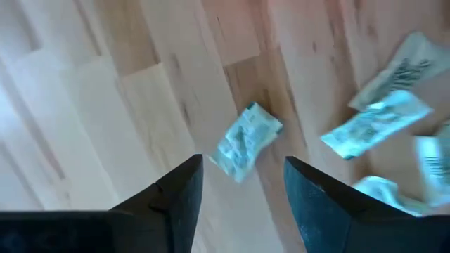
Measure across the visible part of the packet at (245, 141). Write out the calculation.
True size ≈ 2.9 cm
Endpoints: (229, 129), (259, 152)
Size in pixels = √((259 - 229)² + (152 - 129)²) = 38 px
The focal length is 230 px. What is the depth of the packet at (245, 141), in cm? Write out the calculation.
Distance from the camera = focal length × true size / size in pixels = 230 × 2.9 / 38 = 17.6 cm
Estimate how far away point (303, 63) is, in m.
0.160
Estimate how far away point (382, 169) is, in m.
0.174
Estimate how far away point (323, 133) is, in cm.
17.2
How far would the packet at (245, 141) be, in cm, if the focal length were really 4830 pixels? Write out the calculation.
Distance from the camera = focal length × true size / size in pixels = 4830 × 2.9 / 38 = 368.6 cm
